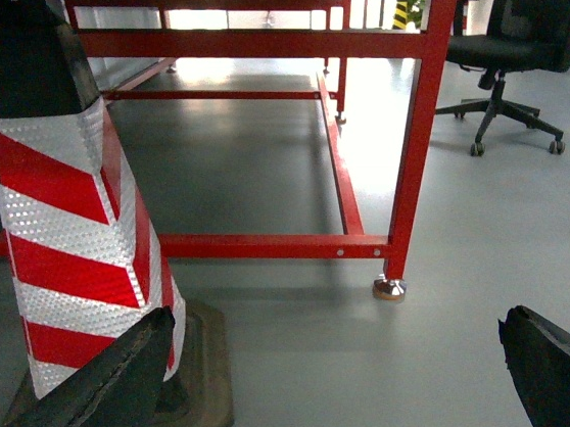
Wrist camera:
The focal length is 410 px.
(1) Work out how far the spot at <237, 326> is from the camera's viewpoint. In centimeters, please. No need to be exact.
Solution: 87
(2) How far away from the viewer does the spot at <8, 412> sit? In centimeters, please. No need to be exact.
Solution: 69
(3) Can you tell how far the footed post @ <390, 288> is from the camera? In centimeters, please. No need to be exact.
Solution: 93
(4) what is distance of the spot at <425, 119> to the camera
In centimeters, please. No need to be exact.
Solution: 73
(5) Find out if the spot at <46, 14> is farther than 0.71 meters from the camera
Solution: no
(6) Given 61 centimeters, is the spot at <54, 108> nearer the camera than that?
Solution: yes
